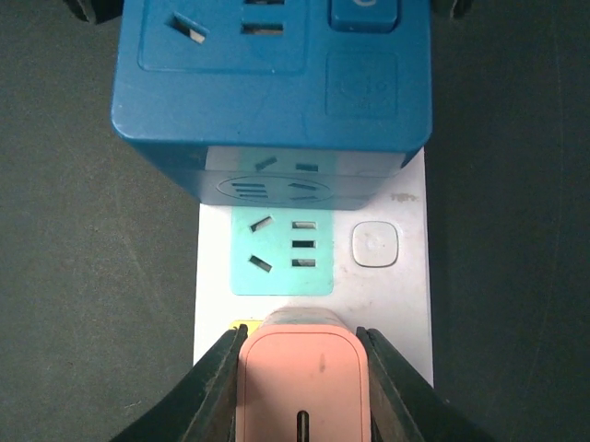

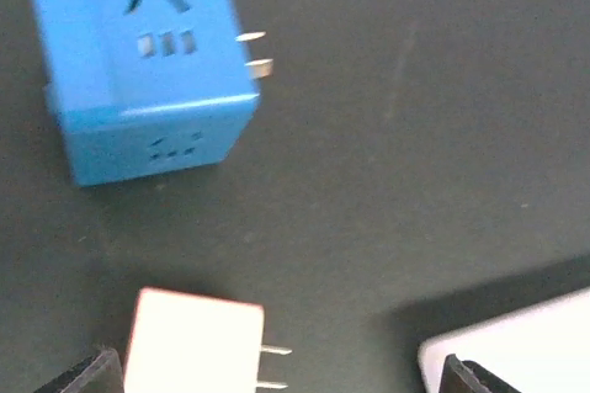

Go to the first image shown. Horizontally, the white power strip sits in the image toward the right.
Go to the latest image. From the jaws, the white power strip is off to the right as seen in the photo.
